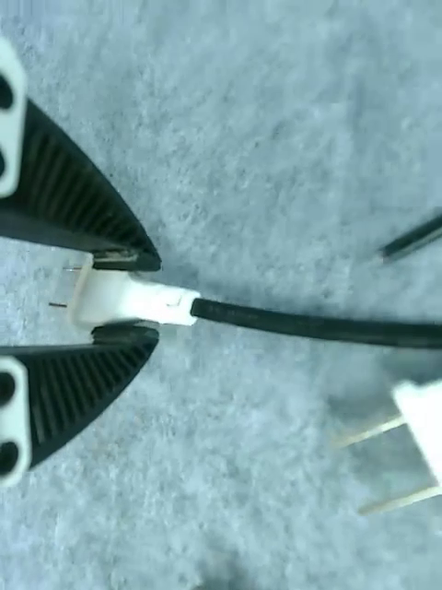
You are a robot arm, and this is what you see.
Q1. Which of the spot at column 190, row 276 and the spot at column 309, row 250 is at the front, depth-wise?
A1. The spot at column 309, row 250.

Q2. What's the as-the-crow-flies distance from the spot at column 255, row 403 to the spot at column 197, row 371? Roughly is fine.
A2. It comes to 2 centimetres.

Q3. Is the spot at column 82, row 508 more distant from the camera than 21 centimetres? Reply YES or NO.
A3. NO

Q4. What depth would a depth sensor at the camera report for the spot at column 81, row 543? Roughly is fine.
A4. Maybe 15 centimetres.

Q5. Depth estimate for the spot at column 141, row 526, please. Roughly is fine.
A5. Close to 13 centimetres.

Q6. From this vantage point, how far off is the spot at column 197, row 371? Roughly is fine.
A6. 13 centimetres, roughly.

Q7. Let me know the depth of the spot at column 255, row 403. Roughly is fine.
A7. The depth is 12 centimetres.

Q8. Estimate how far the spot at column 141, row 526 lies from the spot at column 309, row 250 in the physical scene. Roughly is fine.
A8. Estimated: 10 centimetres.

